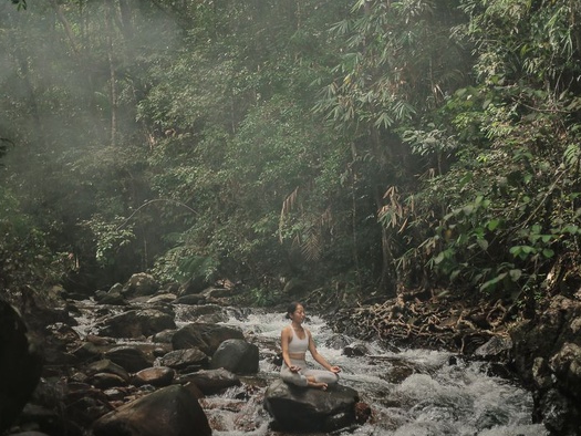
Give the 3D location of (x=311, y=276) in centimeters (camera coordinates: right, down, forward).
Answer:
(56, 153, 1848)

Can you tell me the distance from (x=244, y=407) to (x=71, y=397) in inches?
77.6

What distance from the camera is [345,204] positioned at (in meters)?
16.9

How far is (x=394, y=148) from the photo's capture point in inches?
602

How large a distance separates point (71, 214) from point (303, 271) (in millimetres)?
9315

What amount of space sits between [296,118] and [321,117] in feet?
2.03

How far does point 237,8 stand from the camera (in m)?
18.5

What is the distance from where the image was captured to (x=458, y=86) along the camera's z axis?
13041 millimetres

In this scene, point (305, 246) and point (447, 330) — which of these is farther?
point (305, 246)

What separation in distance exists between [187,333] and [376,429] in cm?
454

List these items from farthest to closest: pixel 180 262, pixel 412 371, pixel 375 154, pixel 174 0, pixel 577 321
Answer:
pixel 174 0 → pixel 180 262 → pixel 375 154 → pixel 412 371 → pixel 577 321

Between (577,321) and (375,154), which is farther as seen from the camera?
(375,154)

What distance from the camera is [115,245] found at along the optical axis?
2115cm

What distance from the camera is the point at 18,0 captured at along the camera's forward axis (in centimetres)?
616

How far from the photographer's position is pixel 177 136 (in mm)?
22030

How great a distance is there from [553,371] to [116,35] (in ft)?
79.9

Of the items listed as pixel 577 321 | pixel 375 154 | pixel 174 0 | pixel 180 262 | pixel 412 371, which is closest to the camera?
pixel 577 321

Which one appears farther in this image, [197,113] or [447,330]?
[197,113]

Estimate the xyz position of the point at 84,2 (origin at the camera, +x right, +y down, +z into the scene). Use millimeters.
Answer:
(-7210, -7543, 24710)

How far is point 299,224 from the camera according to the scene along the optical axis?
52.9 ft

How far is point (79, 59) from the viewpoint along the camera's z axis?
25.6 metres

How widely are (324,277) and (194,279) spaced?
411 centimetres

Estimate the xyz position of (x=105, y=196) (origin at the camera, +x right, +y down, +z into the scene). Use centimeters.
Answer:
(-607, -71, 2318)
